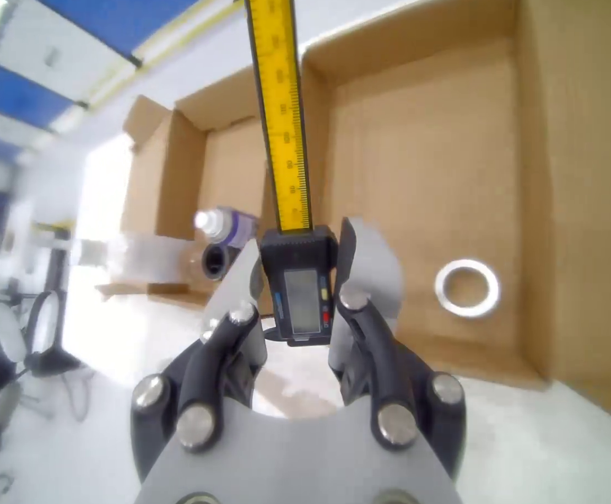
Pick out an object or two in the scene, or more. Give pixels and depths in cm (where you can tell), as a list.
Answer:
- silver metal ring (467, 287)
- digital caliper (298, 297): 12.8 cm

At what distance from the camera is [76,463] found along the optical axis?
219.5 cm

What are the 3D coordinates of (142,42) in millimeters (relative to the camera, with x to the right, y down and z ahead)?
(-1605, -2051, 2404)

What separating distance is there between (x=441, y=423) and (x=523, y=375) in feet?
0.526

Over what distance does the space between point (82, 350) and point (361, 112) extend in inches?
32.98

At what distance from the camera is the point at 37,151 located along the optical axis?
394.5cm

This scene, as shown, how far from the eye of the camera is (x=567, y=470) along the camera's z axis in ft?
0.623

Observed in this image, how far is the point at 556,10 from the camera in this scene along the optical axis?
0.575 feet

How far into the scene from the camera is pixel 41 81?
272.3 cm

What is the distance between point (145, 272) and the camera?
32.2cm

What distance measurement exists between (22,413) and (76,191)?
2866mm

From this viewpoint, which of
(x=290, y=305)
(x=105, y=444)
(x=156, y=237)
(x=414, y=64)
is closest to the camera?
(x=290, y=305)

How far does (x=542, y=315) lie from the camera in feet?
0.585

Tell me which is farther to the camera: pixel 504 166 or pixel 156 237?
pixel 156 237

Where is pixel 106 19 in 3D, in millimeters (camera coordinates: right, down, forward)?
(-1778, -2074, 2116)

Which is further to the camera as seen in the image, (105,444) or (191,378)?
(105,444)

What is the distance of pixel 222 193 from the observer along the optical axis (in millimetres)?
434

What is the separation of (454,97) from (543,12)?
9.5 cm
